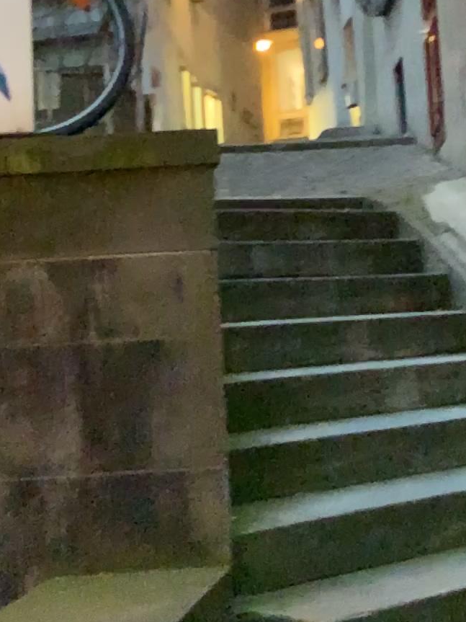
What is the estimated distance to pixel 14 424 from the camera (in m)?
3.19

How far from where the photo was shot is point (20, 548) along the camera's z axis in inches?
125

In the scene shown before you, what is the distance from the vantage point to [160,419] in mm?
3149

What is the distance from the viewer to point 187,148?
3151mm

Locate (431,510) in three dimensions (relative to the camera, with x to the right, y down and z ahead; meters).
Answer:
(0.64, 0.64, 3.66)

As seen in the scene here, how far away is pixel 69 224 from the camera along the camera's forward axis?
3174mm

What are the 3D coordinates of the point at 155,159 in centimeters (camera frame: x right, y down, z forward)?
(-21, -42, 314)

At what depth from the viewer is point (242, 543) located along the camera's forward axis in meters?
3.32

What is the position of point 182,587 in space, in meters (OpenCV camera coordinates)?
(-0.12, 0.66, 2.81)

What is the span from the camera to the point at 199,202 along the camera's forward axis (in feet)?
10.4

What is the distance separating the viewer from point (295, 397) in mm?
4097

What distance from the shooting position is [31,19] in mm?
3346
